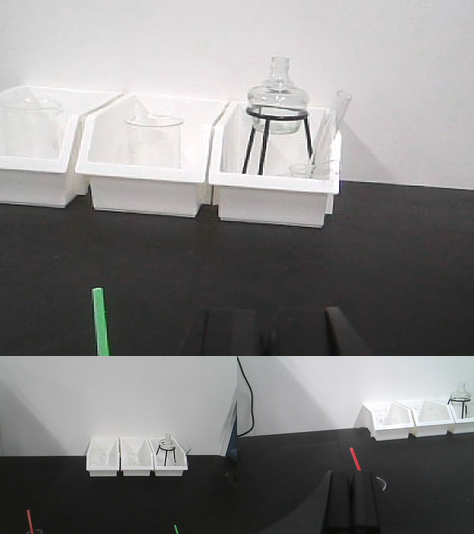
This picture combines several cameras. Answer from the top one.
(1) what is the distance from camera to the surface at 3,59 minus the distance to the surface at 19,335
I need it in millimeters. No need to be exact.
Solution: 438 millimetres
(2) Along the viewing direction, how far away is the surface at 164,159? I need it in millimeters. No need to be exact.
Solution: 738 millimetres
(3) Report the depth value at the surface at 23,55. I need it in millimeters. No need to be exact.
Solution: 900 millimetres
